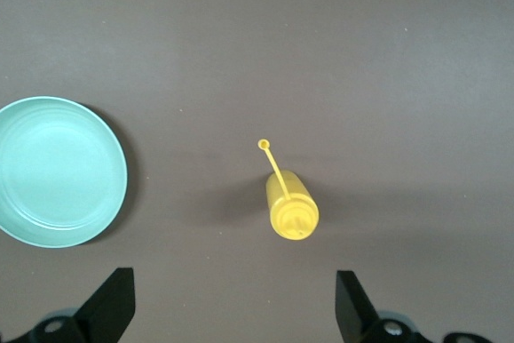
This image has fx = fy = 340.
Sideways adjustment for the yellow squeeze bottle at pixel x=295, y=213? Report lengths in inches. Seen from the wrist camera, the yellow squeeze bottle at pixel x=295, y=213 is offset from the fingertips by 2 in right.
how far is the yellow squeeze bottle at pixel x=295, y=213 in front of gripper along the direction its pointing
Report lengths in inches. In the gripper's forward direction, the gap from the tips to the yellow squeeze bottle at pixel x=295, y=213 measures 6 in.
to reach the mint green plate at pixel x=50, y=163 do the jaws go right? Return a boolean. false
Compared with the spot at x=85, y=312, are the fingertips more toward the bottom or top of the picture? The fingertips are nearer the top of the picture than the spot at x=85, y=312.
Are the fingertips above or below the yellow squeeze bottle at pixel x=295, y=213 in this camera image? In the camera image, the fingertips are below the yellow squeeze bottle at pixel x=295, y=213.
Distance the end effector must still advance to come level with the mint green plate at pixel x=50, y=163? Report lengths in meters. The forward distance from the fingertips along the gripper's axis to the mint green plate at pixel x=50, y=163 is 0.30 m.
